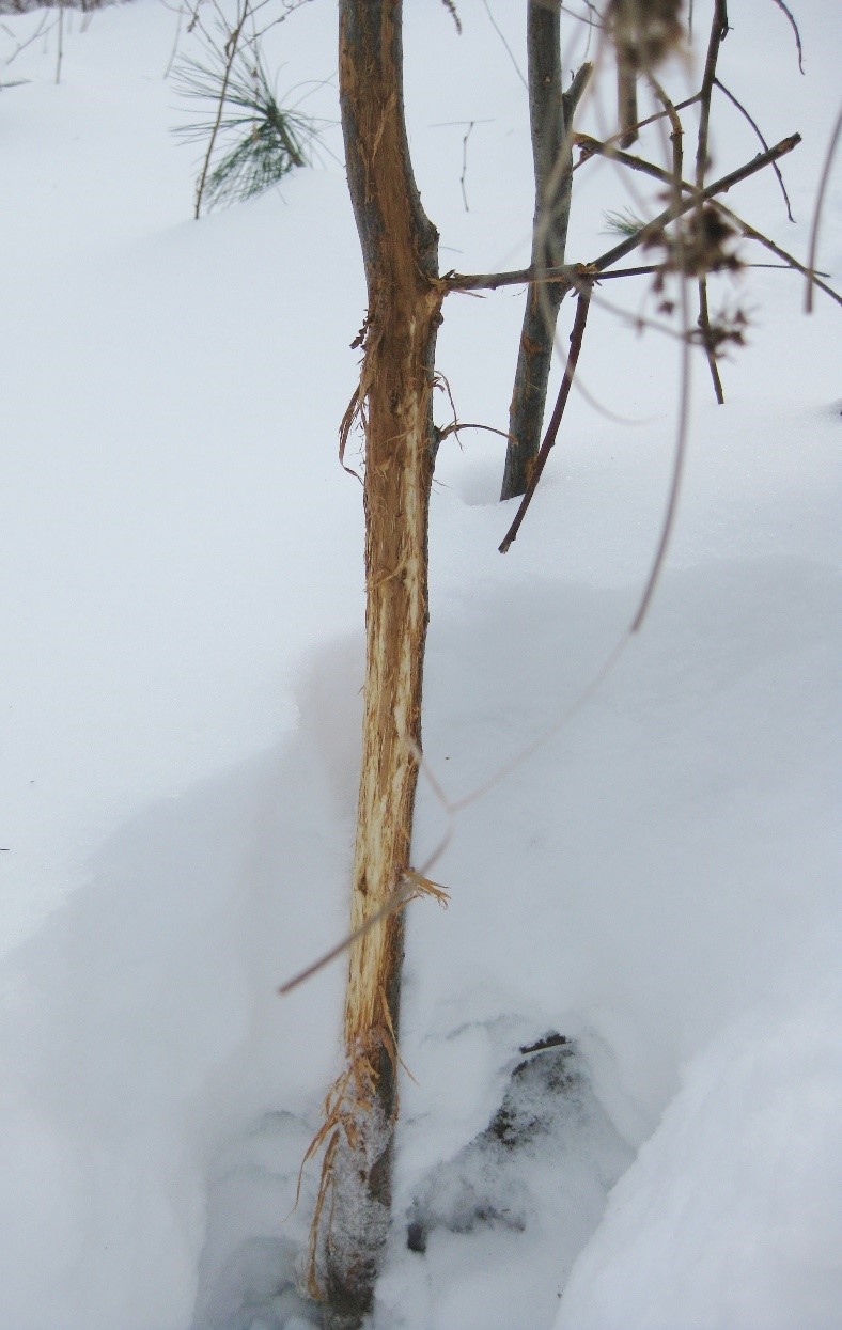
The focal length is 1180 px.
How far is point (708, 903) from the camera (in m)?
0.803
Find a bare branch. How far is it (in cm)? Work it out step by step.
Location: (554, 419)
Edge pixels: (503, 552), (588, 283)
Size in pixels = sqrt((588 - 503)**2 + (552 - 283)**2) = 282 px
True size ~ 16.3 cm
Depth = focal length * true size / size in pixels = 1180 * 16.3 / 282 = 68.2 cm
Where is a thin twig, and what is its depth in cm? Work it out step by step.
Location: (674, 476)
Edge pixels: (637, 630), (685, 280)
Size in pixels = sqrt((685 - 637)**2 + (630 - 280)**2) = 353 px
True size ~ 11.9 cm
Depth = focal length * true size / size in pixels = 1180 * 11.9 / 353 = 39.8 cm
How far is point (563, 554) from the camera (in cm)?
92.4
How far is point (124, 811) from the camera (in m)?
0.797
